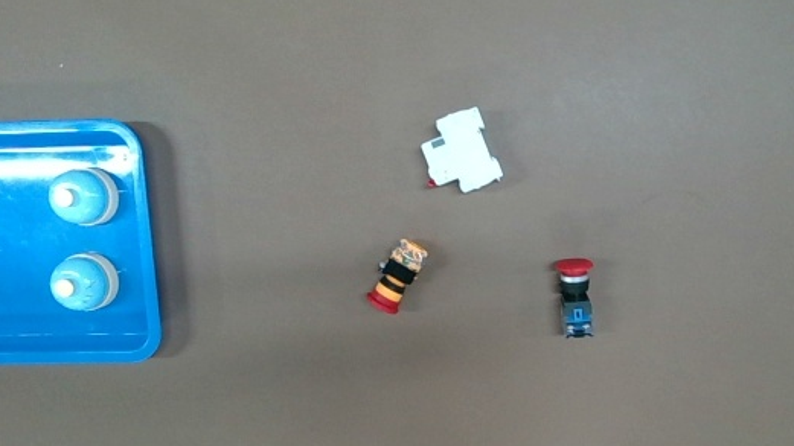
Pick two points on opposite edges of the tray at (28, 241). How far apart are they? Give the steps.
Actual size ≈ 26.5 cm
Edges: (71, 121), (71, 361)
Size in the image = 361 - 121 = 240 px
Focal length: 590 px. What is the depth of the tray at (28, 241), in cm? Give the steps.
Distance from the camera = focal length * actual size / size in the image = 590 * 26.5 / 240 = 65.1 cm
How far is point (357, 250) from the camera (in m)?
0.64
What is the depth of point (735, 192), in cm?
61.0
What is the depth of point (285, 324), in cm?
66.2
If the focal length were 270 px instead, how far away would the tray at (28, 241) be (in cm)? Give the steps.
Distance from the camera = focal length * actual size / size in the image = 270 * 26.5 / 240 = 29.8 cm
